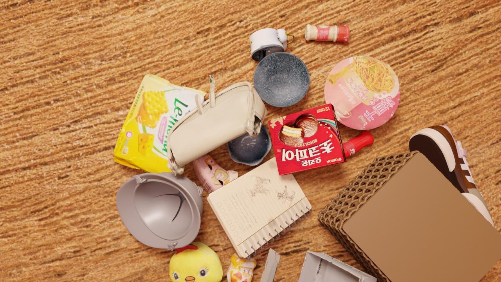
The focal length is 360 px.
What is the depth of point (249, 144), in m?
0.854
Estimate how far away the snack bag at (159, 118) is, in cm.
88.0
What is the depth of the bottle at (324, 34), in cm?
91.1
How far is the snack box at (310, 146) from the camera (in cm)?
83.4
